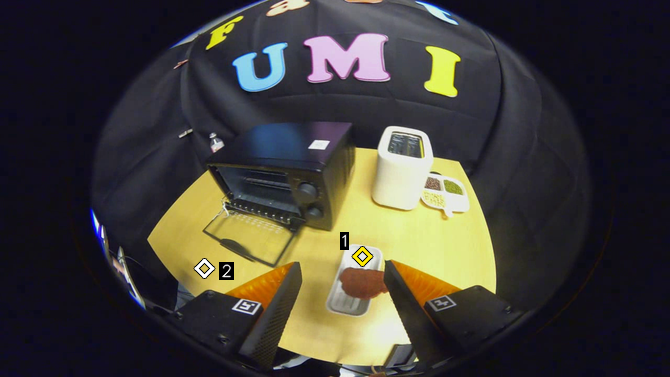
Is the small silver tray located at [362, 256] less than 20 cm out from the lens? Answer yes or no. No
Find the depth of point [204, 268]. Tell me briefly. Around 30.6 cm.
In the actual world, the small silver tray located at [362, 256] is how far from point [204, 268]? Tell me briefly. Roughly 41.2 cm.
